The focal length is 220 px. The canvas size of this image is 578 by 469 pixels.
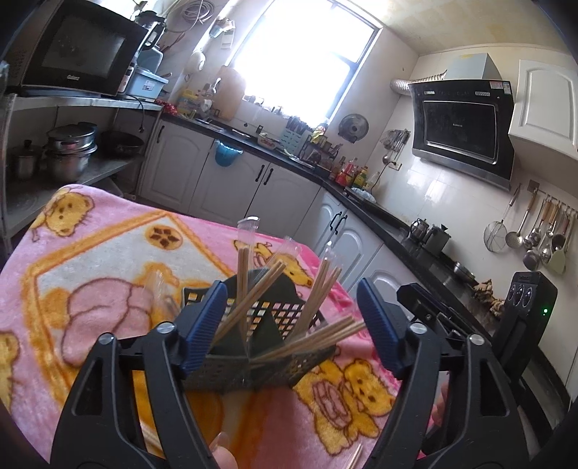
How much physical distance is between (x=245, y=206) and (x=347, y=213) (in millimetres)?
721

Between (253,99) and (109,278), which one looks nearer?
(109,278)

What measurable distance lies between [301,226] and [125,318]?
148.5 centimetres

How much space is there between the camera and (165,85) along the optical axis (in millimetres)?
1238

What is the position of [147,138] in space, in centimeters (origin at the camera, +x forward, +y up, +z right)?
(116.0, 60.2, -92.1)

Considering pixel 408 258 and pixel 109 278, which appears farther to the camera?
pixel 408 258

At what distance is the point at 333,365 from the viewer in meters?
0.344

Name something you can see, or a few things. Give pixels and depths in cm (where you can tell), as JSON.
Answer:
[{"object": "pink cartoon blanket", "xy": [90, 260]}, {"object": "black perforated utensil holder", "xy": [231, 375], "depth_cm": 19.4}, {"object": "loose chopstick", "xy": [355, 458]}]

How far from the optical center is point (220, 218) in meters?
1.556

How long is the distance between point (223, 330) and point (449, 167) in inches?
63.33

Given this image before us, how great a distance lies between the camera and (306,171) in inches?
60.66

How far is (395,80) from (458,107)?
1.178 metres

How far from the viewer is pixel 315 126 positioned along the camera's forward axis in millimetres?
1958

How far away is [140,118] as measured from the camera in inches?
44.18

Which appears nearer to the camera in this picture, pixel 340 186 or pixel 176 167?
pixel 176 167

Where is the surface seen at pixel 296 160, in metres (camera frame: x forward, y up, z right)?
(1.615, 0.520, 0.063)

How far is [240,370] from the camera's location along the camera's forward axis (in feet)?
0.618

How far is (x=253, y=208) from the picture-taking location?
5.152 ft
